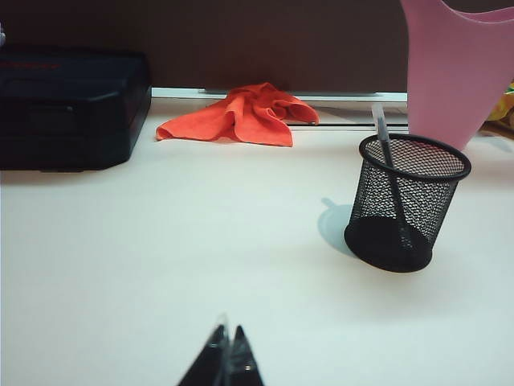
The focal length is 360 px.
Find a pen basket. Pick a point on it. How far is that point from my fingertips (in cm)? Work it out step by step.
Where the fingertips would meet: pixel (228, 340), depth ≈ 9.5 cm
Pen basket: pixel (402, 200), depth ≈ 29.9 cm
Forward = object depth - fingertip depth = 29.9 - 9.5 = 20.4 cm
Right of the fingertips ≈ 12.3 cm
Down from the fingertips ≈ -3.2 cm
Distance = sqrt(forward^2 + right^2 + down^2) = sqrt(20.4^2 + 12.3^2 + (-3.2)^2) = 24.0 cm
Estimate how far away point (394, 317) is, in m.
0.287
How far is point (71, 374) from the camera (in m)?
0.233
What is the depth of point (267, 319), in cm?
27.8
